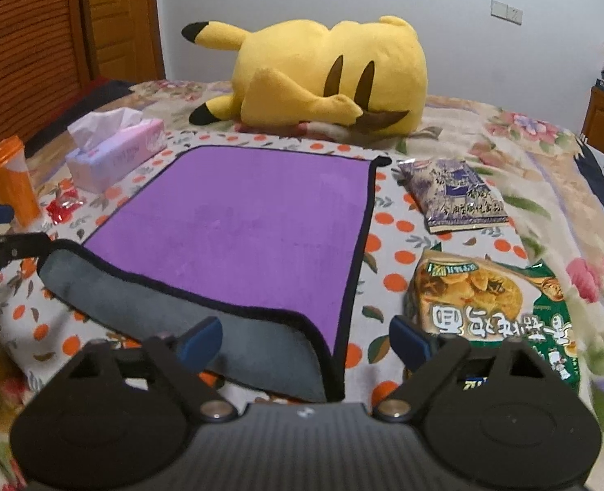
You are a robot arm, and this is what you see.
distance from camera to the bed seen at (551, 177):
18 in.
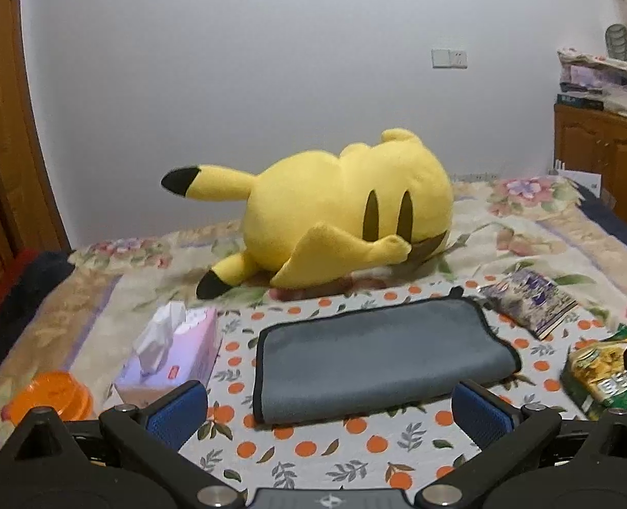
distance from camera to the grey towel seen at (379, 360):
17 in.
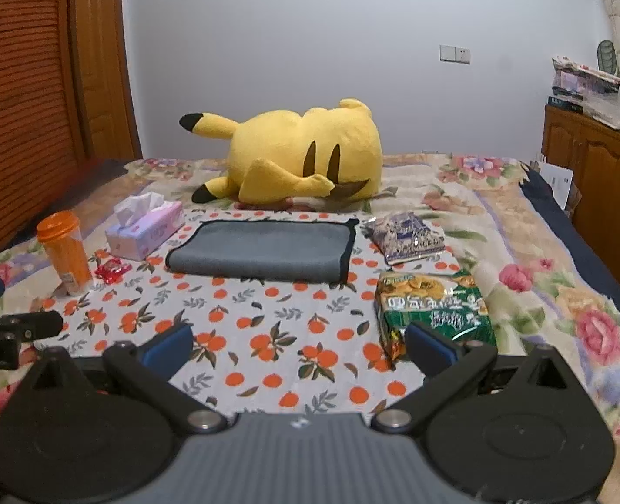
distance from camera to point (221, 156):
76 in.
